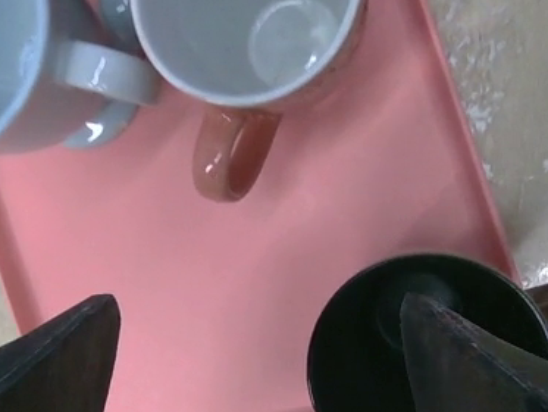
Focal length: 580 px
If you swept your gaze across the photo from one side edge to the other, which edge, left or right, should you start from to reach the black cup at (357, 377) as late as possible? left
To centre the black cup at (357, 377) in the frame, would a left or right pan of the camera help? right
